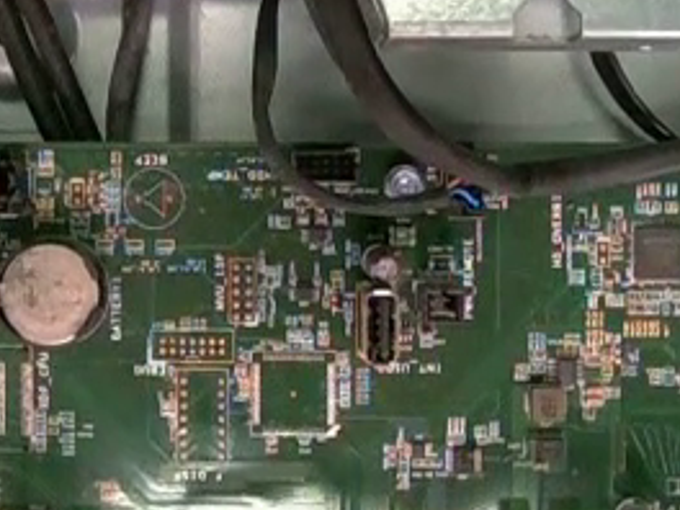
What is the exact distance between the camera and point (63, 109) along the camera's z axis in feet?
0.697

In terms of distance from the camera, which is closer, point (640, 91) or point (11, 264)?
point (11, 264)

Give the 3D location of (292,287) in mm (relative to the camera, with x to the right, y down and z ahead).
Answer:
(-10, 6, 207)

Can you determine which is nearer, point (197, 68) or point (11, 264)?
point (11, 264)

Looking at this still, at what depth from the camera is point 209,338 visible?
0.207 meters

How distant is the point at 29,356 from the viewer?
0.672 ft

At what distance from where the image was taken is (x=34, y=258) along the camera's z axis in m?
0.197

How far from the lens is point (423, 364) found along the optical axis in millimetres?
209

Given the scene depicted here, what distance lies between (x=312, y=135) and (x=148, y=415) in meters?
0.068

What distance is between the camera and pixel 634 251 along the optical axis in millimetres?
210

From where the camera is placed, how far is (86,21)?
0.217 m

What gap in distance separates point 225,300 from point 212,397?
20 millimetres

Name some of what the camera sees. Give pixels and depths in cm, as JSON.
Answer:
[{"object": "green motherboard", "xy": [215, 413], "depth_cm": 20.8}]

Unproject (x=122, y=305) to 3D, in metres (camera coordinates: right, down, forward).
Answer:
(-0.044, 0.010, 0.205)

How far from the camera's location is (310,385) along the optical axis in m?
0.208

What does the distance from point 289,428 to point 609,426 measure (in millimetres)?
64

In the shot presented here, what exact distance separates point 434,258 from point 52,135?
0.083 metres
